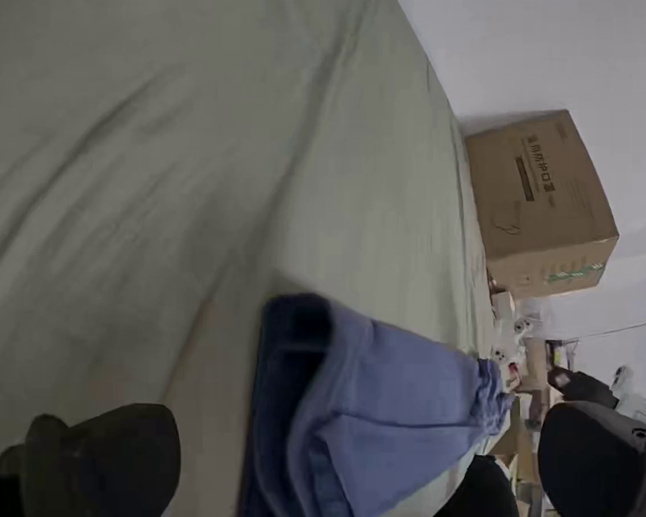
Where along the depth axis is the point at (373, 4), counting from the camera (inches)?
18.3in.
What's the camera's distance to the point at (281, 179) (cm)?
18.2cm.
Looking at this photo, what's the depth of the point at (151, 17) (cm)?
11.5cm.
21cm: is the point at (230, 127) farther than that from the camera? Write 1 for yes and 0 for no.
0
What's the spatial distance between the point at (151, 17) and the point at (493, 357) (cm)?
100.0cm.
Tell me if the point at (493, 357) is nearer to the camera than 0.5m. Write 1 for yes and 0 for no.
0
